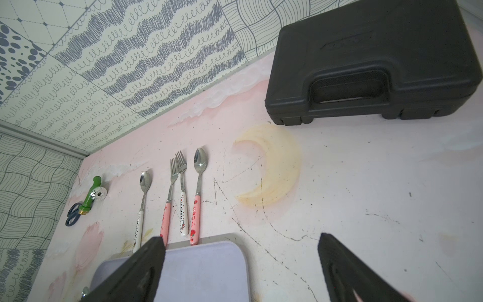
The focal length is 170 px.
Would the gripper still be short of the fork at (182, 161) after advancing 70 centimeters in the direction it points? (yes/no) No
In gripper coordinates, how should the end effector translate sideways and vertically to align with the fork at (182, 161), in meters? Left 0.143 meters; down 0.124 meters
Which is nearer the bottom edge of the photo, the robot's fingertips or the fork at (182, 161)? The robot's fingertips
